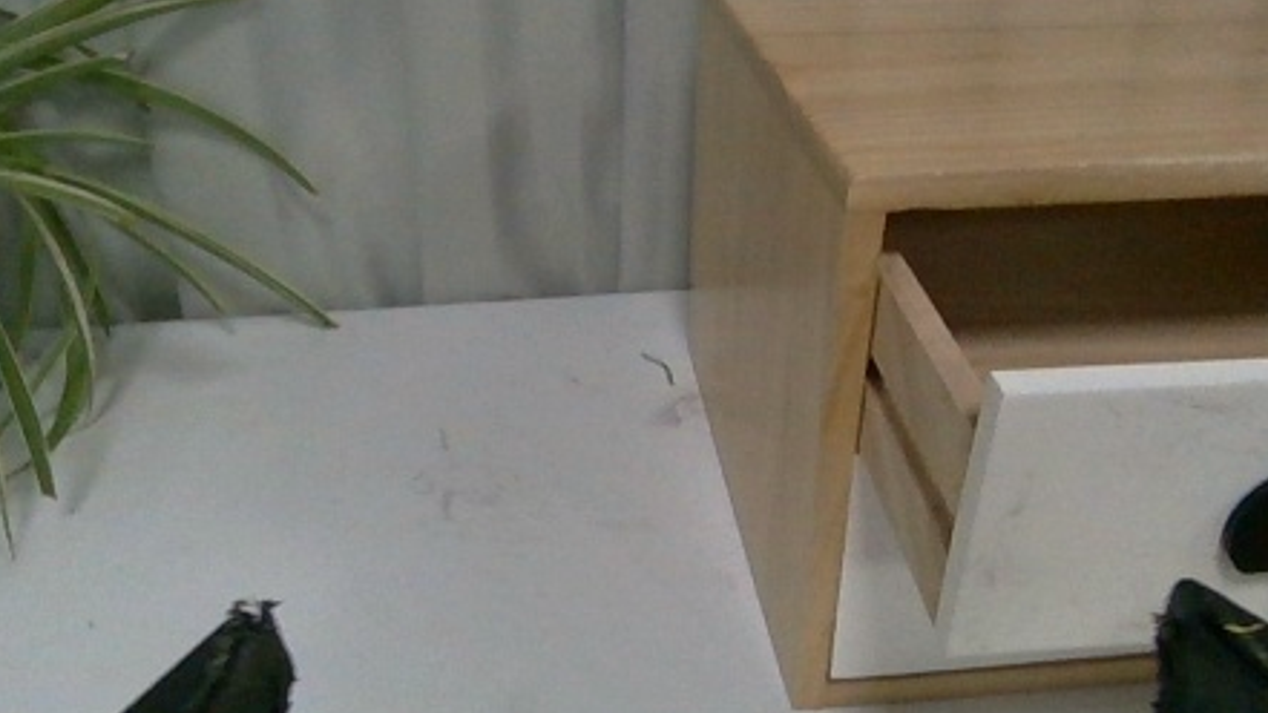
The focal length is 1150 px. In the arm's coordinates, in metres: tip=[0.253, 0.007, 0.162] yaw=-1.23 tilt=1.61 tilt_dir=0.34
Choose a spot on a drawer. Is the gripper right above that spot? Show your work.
Drawer: at (1217, 493)
Spot straight below the gripper: below the picture
Gap right in the picture ≈ 0.139 m
Gap up in the picture ≈ 0.134 m
Picture right, in the arm's axes = (cos(yaw), sin(yaw)) = (cos(-1.23), sin(-1.23)) = (0.334, -0.942)
Picture up, in the arm's axes = (-sin(yaw), cos(yaw)) = (0.942, 0.334)
Move = gap right × picture right + gap up × picture up = 0.139 × (0.334, -0.942) + 0.134 × (0.942, 0.334) = (0.173, -0.086) m
Goal = tip + move = (0.253, 0.007) + (0.173, -0.086) = (0.426, -0.079) m
Distance to move = √(0.173² + (-0.086)²) = 0.193 m
Lined up (within 0.02 m)? 0.193 ≥ 0.02, so no
